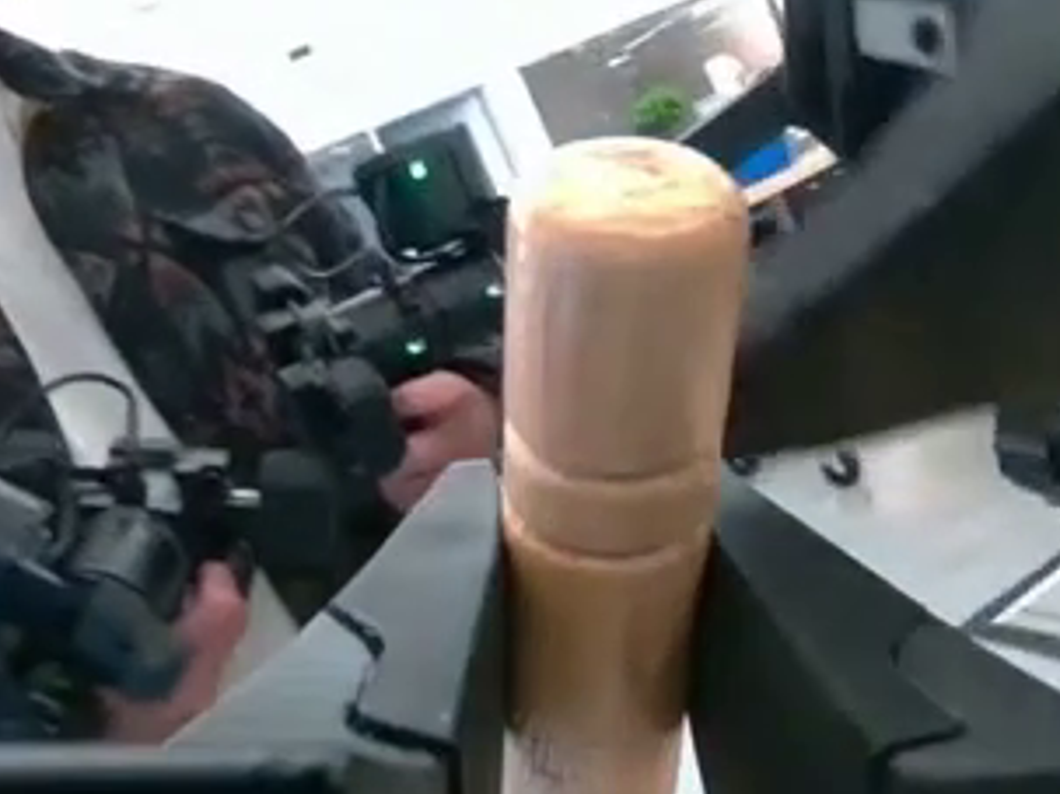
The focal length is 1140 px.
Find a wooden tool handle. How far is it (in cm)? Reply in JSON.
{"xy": [610, 477], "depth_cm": 8.2}
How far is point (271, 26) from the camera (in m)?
4.04
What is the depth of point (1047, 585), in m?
2.57
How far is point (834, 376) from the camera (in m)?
0.10
